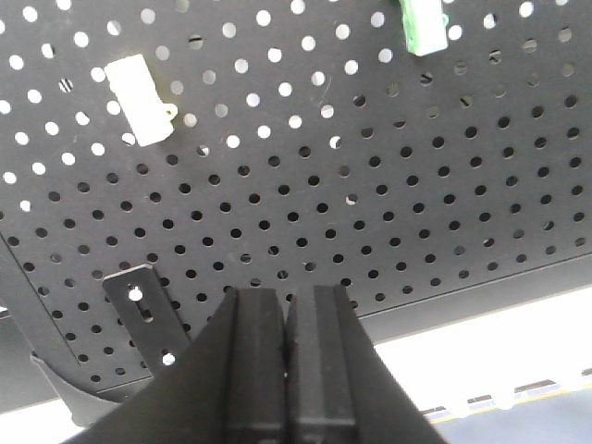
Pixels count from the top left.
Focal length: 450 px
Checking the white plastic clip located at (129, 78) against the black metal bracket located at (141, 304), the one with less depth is the white plastic clip.
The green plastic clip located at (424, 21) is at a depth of 185 millimeters.
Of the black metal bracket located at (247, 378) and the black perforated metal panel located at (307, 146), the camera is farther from the black perforated metal panel.
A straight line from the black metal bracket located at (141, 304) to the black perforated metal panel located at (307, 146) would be 126 millimeters long.
